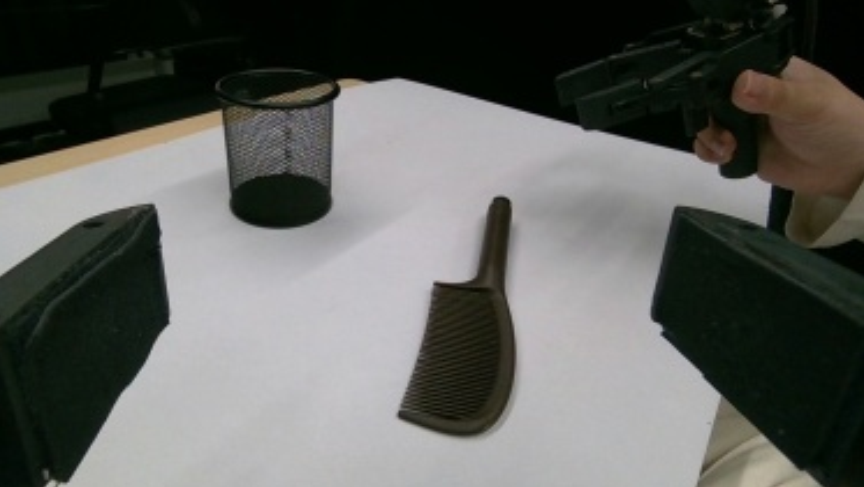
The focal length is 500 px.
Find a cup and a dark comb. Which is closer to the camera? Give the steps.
Cup: pixel (297, 172), depth ≈ 36.7 cm
Dark comb: pixel (462, 381), depth ≈ 26.3 cm
Compare the depths: 26.3 < 36.7
Closer: dark comb
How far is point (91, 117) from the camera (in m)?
1.063
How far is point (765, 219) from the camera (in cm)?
45.5
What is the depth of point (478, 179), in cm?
48.2
